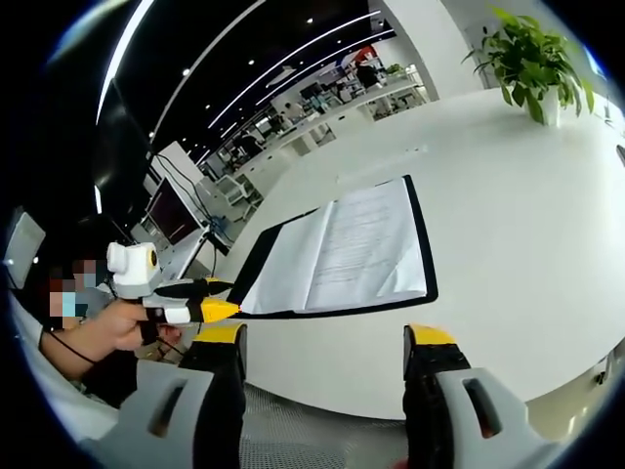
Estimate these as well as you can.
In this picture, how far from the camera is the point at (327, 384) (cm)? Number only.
21.0
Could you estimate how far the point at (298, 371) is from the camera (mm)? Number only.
245
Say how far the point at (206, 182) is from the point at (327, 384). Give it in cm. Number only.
410.9
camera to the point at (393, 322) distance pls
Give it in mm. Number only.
229
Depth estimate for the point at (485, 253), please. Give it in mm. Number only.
208
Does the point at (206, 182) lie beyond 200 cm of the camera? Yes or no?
yes
